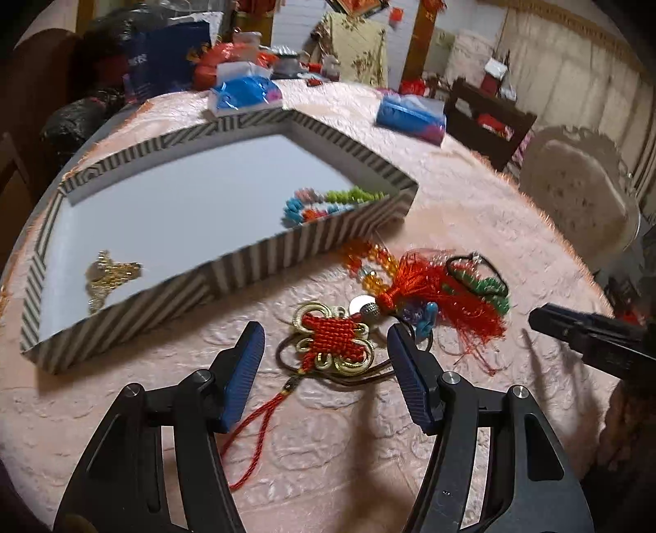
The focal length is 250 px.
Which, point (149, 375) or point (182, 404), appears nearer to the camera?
point (182, 404)

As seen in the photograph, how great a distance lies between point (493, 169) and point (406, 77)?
127.95 inches

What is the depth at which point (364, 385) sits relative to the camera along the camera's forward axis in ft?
0.416

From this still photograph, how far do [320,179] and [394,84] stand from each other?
3.405 meters

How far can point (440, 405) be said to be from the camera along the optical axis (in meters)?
0.067

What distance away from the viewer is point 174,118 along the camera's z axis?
0.366 m

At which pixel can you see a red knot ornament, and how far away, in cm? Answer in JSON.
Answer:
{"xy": [334, 336], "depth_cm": 13.2}

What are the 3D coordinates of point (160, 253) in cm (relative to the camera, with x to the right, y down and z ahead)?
(-12.3, -1.2, 16.2)

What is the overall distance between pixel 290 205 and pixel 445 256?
0.138 metres

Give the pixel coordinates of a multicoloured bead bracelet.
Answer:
[324,203]

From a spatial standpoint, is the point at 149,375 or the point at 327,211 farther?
the point at 327,211

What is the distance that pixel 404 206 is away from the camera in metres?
0.206

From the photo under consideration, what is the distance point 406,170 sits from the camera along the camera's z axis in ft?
0.980

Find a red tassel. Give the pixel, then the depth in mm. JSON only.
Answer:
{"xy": [443, 287], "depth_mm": 161}

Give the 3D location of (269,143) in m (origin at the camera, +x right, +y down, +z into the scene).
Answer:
(-0.069, -0.160, 0.290)

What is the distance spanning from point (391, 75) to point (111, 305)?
11.706ft

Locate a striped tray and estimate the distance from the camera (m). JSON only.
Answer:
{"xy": [254, 267], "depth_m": 0.146}

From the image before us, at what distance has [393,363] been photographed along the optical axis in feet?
0.350

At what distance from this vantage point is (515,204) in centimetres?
30.9

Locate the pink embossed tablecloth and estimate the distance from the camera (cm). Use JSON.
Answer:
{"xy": [451, 197], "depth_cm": 27.4}

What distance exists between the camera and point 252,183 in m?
0.229

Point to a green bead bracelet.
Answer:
[488, 287]
